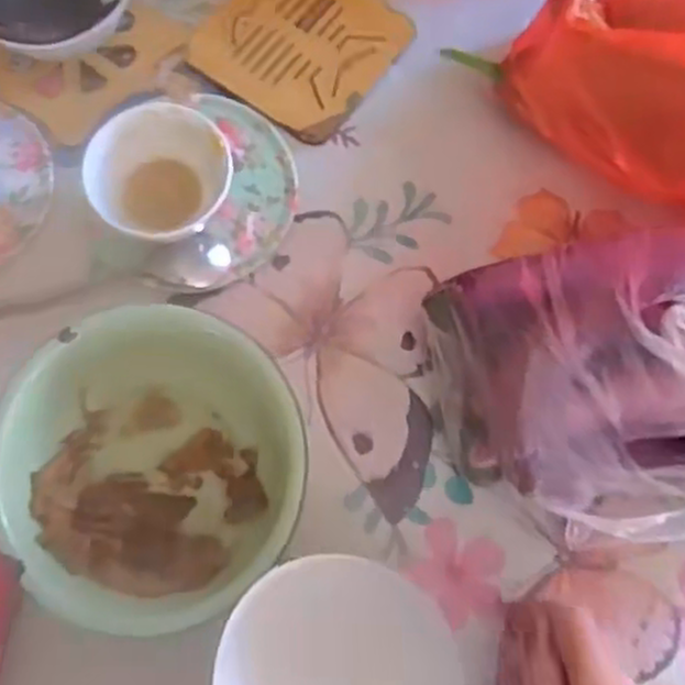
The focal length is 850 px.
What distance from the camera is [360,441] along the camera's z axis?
0.59 metres

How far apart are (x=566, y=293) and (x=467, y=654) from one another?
0.740 feet

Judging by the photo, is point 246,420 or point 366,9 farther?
point 366,9

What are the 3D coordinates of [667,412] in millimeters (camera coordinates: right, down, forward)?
(177, 36, 507)

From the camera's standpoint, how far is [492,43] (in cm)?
69.3

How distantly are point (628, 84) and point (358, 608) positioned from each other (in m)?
0.36

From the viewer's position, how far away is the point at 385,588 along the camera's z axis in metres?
0.48

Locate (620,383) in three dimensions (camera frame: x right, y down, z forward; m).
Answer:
(0.152, 0.020, 0.506)

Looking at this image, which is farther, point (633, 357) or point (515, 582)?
point (515, 582)

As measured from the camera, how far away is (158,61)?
66.0cm

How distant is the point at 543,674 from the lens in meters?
0.50

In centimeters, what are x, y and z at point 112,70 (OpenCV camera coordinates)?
(-18.5, -21.9, 65.2)

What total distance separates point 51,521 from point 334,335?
0.739 ft

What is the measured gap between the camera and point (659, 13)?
63.7cm

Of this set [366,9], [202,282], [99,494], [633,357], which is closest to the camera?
[633,357]

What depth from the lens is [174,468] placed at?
0.56 m

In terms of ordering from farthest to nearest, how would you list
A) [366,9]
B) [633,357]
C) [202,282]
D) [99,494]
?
[366,9] > [202,282] > [99,494] > [633,357]

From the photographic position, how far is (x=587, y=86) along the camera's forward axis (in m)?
0.58

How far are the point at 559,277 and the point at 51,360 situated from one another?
321 mm

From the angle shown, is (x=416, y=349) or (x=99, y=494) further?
(x=416, y=349)

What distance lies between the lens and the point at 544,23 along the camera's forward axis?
2.108 ft

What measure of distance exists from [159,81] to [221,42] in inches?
2.41

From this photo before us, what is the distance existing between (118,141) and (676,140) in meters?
0.37
